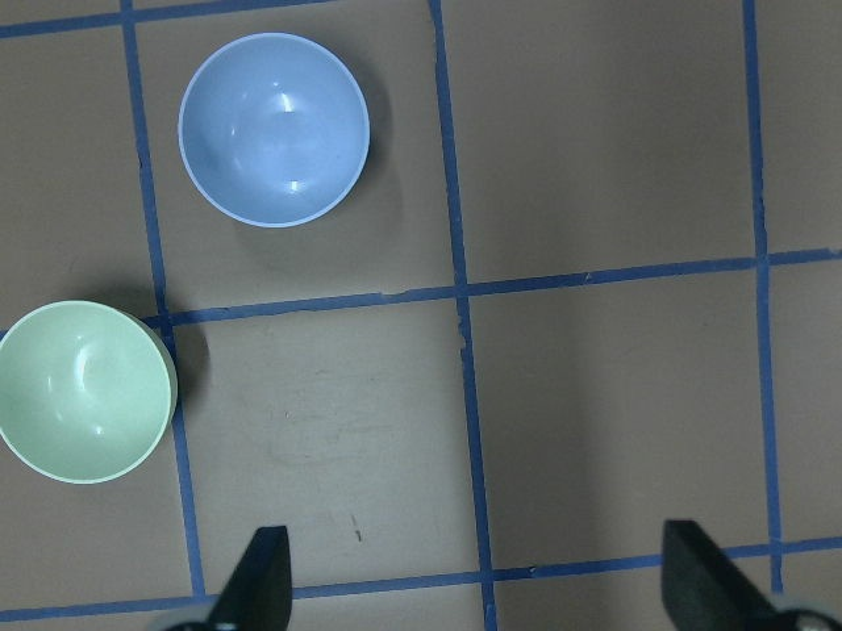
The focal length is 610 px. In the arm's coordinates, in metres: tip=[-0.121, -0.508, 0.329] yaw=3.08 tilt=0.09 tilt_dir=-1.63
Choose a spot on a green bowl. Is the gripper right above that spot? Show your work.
Green bowl: at (88, 388)
Spot straight below the gripper: (443, 377)
Offset right in the picture ≈ -0.287 m
Offset up in the picture ≈ -0.002 m
Picture right, in the arm's axes = (cos(yaw), sin(yaw)) = (cos(3.08), sin(3.08)) = (-0.998, 0.062)
Picture up, in the arm's axes = (-sin(yaw), cos(yaw)) = (-0.062, -0.998)
Move = offset right × picture right + offset up × picture up = -0.287 × (-0.998, 0.062) + (-0.002) × (-0.062, -0.998) = (0.287, -0.016) m
New position = tip + move = (-0.121, -0.508) + (0.287, -0.016) = (0.166, -0.524) m
Distance to move = √(0.287² + (-0.016)²) = 0.287 m
Lined up (within 0.02 m)? 0.287 ≥ 0.02, so no
